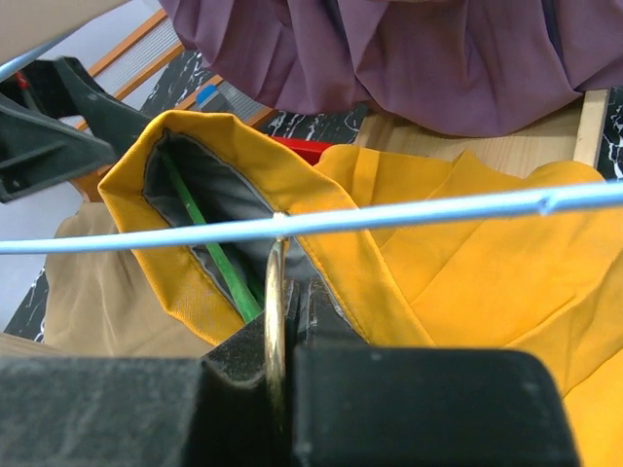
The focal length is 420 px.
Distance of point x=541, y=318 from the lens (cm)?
I'd estimate 29.6 centimeters.
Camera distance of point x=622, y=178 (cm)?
Estimated at 37.0 centimeters.
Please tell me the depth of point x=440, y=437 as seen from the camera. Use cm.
The depth is 2.9 centimeters.
